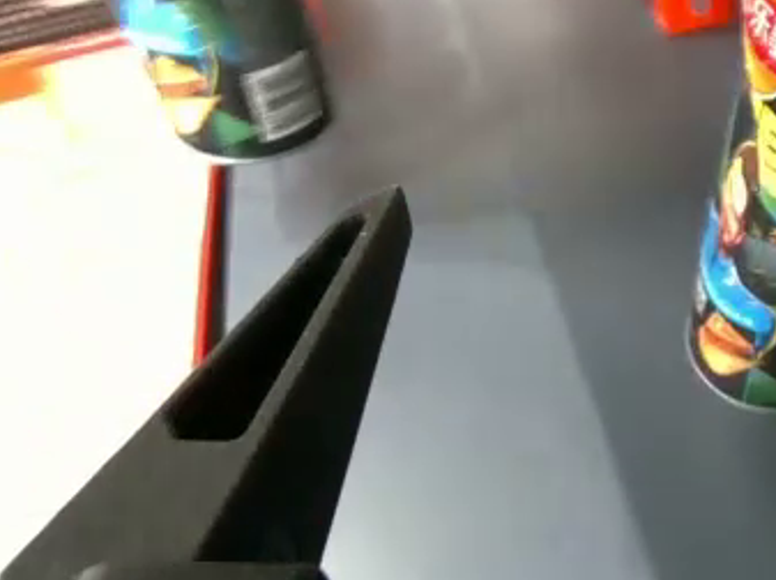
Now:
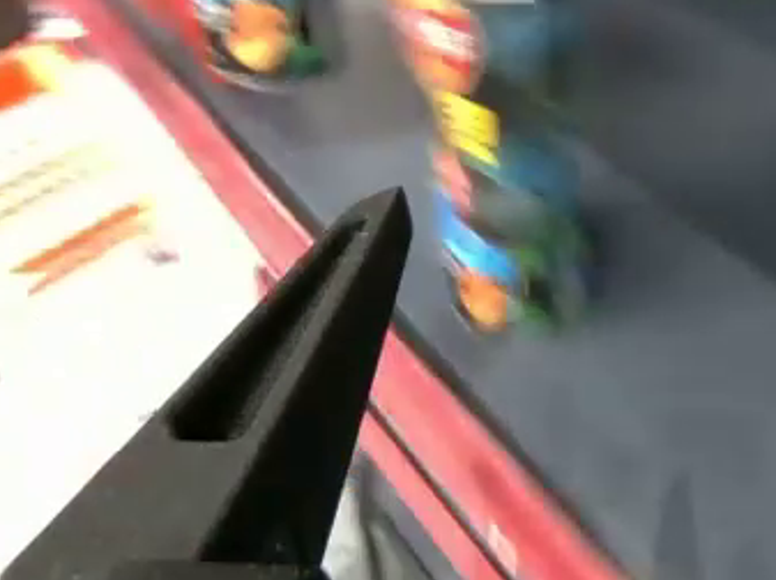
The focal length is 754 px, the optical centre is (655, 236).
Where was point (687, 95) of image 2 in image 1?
hidden
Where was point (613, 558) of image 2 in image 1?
out of view
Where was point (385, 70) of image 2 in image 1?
[423, 123]
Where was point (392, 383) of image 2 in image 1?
hidden
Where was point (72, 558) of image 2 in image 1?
on the gripper
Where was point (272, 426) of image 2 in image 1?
on the gripper
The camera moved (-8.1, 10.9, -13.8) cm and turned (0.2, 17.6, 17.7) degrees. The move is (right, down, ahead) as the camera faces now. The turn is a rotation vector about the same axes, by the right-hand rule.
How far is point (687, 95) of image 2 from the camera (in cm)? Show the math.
Match in image 1: hidden, so can't triangulate
Depth by eye ≈ 48.5 cm
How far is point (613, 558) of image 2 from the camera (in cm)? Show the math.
Match in image 1: out of view, so can't triangulate
Depth by eye ≈ 29.0 cm
